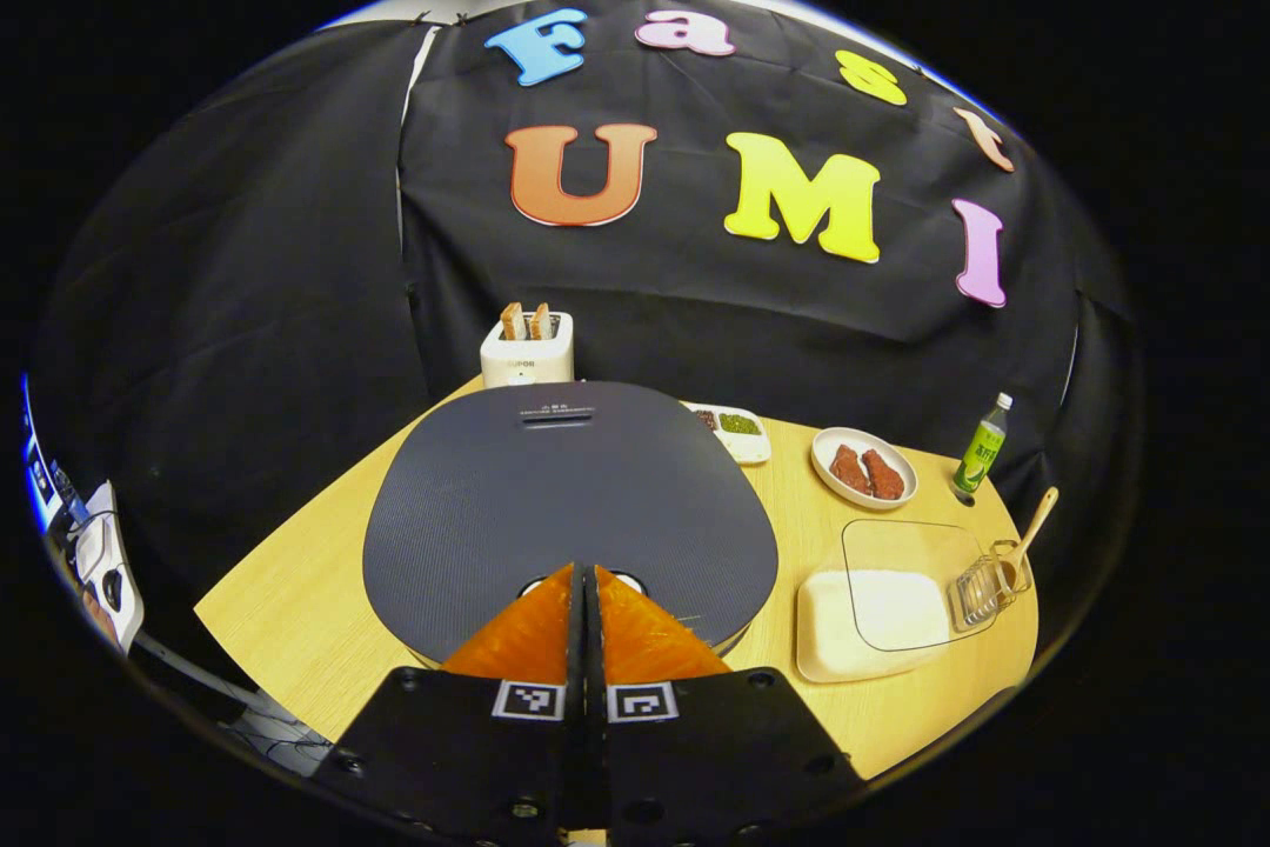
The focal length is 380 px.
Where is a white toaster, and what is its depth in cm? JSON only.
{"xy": [527, 355], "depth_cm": 44.3}
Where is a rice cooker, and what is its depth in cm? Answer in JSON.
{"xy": [567, 500], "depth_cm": 17.5}
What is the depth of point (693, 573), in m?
0.14
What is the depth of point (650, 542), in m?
0.15
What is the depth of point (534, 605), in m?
0.11
